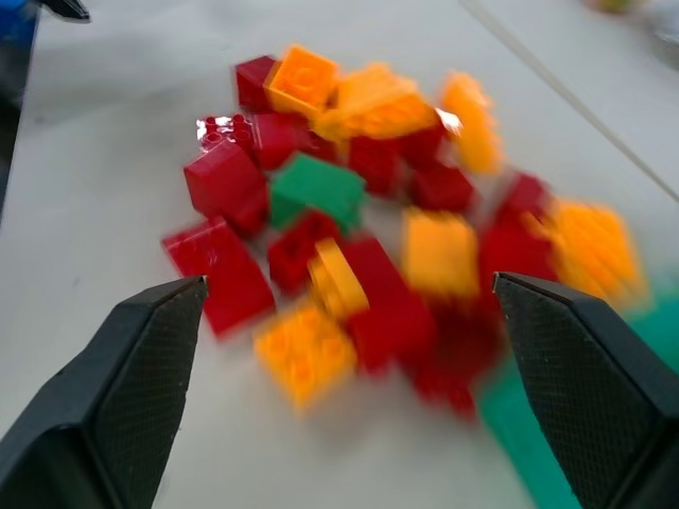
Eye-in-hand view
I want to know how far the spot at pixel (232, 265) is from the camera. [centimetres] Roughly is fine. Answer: 18 centimetres
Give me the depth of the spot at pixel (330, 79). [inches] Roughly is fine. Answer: 9 inches
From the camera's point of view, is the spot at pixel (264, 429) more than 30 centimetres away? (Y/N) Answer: N
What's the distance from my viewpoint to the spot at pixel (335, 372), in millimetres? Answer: 160 millimetres
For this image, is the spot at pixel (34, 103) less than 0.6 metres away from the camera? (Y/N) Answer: Y
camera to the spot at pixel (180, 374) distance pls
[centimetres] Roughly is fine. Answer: 9 centimetres
